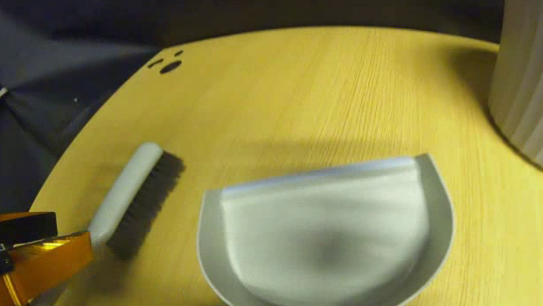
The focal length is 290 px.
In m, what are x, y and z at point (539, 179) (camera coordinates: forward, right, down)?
(0.182, 0.260, 0.013)

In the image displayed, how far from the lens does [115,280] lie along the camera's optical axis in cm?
23.6

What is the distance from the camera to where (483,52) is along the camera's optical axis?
1.201 feet

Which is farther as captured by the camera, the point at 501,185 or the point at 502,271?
the point at 501,185

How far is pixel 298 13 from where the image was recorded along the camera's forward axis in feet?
1.660

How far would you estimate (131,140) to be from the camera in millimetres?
403

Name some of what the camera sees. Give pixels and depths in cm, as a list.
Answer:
- trash (169,65): 57.4 cm
- grey-white dustpan (329,232): 20.5 cm

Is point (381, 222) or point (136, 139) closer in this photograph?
point (381, 222)

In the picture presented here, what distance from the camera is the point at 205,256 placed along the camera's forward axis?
193 mm

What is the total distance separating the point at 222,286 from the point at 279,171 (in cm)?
13.9

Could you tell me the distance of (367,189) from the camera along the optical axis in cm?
21.5

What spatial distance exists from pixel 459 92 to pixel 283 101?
229 mm

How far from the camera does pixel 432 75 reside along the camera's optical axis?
0.334 m

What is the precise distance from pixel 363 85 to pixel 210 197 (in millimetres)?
246

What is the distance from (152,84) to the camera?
52.6 cm

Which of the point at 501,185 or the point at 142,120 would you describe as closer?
the point at 501,185

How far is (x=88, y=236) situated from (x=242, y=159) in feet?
0.588

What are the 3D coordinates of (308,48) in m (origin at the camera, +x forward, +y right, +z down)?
(0.452, 0.057, -0.205)
